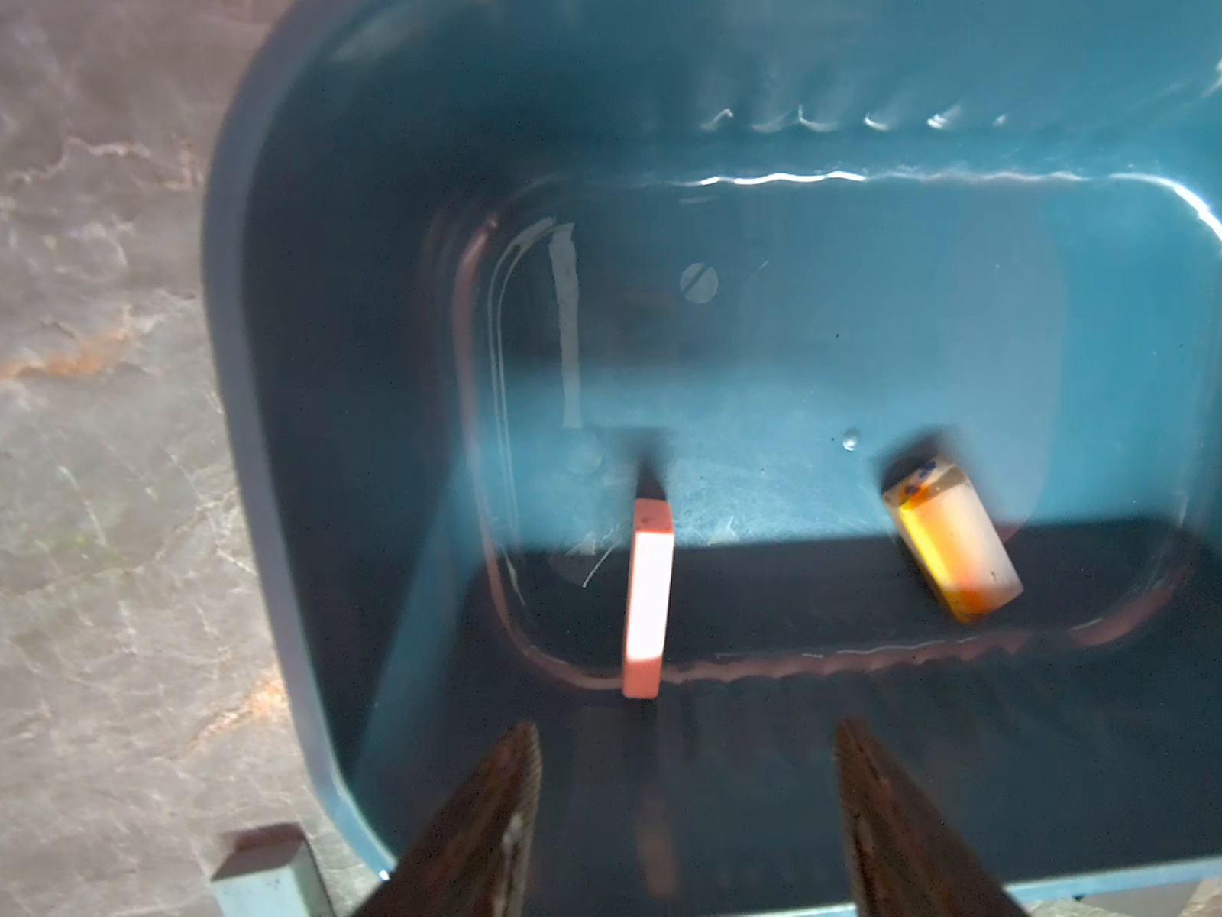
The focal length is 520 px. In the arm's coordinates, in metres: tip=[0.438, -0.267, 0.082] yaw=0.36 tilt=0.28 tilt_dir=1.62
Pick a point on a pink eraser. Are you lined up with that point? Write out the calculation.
Pink eraser: at (653, 545)
Going straight down, the gripper lands at: (672, 629)
Offset right in the image ~ -0.005 m
Offset up in the image ~ 0.022 m
Image right, in the arm's axes = (cos(yaw), sin(yaw)) = (cos(0.36), sin(0.36)) = (0.936, 0.352)
Image up, in the arm's axes = (-sin(yaw), cos(yaw)) = (-0.352, 0.936)
Move = offset right * image right + offset up * image up = -0.005 * (0.936, 0.352) + 0.022 * (-0.352, 0.936) = (-0.012, 0.019) m
New position = tip + move = (0.438, -0.267) + (-0.012, 0.019) = (0.426, -0.248) m
Distance to move = sqrt((-0.012)**2 + 0.019**2) = 0.022 m
Lined up (within 0.02 m)? 0.022 >= 0.02, so no
